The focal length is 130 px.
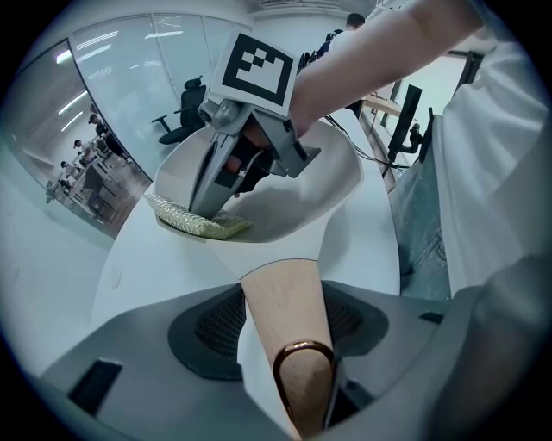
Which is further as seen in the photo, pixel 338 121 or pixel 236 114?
pixel 338 121

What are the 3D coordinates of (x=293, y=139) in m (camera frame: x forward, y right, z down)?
(0.123, 0.018, -0.084)

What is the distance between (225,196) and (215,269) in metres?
0.121

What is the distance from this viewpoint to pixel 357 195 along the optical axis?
23.2 cm

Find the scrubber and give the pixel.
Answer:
(196, 220)

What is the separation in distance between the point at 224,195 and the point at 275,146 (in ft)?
0.231

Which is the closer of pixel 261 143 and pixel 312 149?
pixel 261 143

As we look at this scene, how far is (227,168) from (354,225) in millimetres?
210

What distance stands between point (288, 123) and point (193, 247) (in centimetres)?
23.0

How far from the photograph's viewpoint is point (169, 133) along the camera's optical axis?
4.337ft

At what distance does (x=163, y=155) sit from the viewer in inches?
58.37

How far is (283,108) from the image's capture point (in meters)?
0.094

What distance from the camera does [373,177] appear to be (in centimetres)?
25.3

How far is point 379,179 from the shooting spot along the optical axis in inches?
9.82

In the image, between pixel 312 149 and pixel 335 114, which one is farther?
pixel 335 114

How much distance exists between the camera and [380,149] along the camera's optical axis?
1.599m

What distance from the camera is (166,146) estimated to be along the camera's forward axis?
148.2cm

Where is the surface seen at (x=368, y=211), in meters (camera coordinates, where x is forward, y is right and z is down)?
(0.213, 0.172, -0.014)
